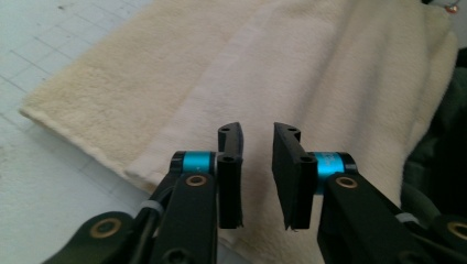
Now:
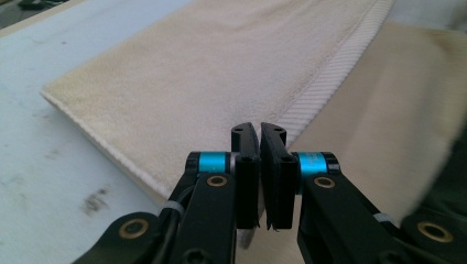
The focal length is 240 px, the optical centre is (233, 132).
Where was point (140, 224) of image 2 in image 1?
on the gripper
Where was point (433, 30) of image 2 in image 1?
out of view
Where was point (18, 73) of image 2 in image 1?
out of view
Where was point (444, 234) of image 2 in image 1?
on the gripper
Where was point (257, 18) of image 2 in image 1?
out of view
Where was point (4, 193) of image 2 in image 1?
out of view
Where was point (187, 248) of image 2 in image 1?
on the gripper
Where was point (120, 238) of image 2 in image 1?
on the gripper
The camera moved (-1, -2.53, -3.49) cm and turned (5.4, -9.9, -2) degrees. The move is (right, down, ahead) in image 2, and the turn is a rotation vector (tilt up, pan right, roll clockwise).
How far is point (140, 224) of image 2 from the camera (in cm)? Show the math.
In image 1: it moves with the camera, so can't triangulate
Depth ≈ 5.7 cm
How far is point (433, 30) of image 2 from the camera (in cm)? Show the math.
In image 1: out of view, so can't triangulate
Depth ≈ 30.8 cm
